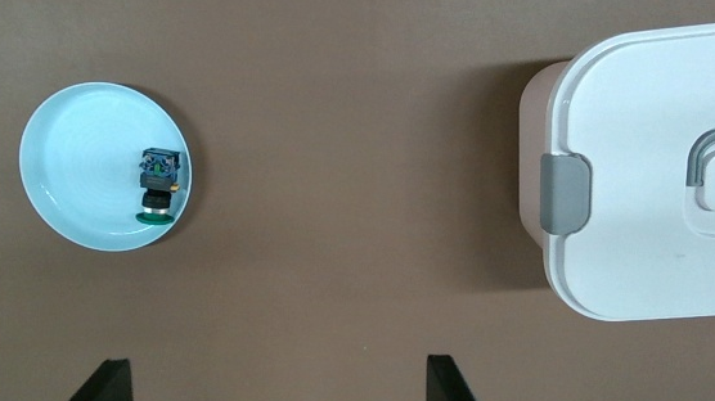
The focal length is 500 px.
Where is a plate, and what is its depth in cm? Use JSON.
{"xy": [85, 139], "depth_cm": 53.7}
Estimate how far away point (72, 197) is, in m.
0.552
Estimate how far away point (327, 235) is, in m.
0.560
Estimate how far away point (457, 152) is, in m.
0.537
